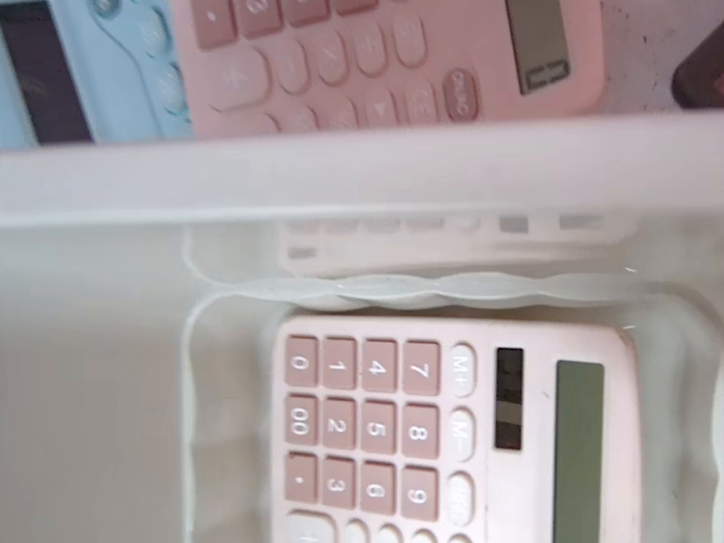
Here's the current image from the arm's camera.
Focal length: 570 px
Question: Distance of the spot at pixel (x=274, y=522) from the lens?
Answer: Approx. 9.0 inches

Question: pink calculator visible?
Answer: Yep

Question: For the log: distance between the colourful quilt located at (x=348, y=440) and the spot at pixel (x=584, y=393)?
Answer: No colourful quilt in this image

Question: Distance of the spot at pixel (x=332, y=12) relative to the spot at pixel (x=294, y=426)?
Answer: Approx. 5.6 inches

